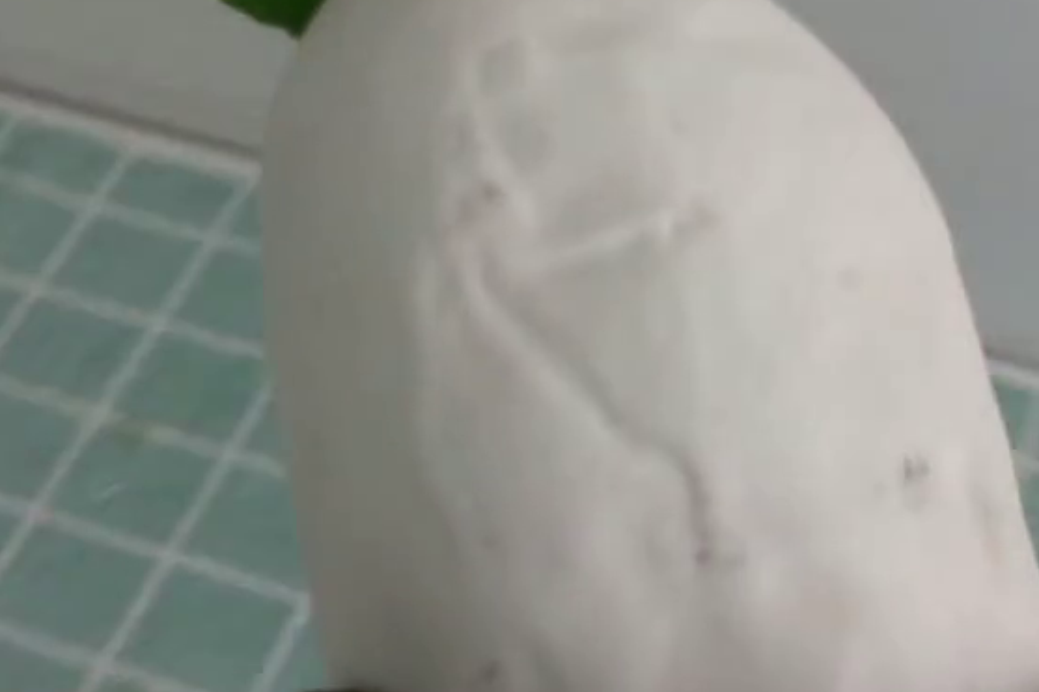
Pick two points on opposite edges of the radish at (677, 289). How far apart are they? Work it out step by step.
Physical size ≈ 4.5 cm
Opposite edges: (288, 437), (930, 194)
Size in pixels = sqrt((930 - 288)^2 + (437 - 194)^2) = 686 px
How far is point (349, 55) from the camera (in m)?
0.11
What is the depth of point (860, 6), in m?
0.43
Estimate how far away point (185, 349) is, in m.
0.56
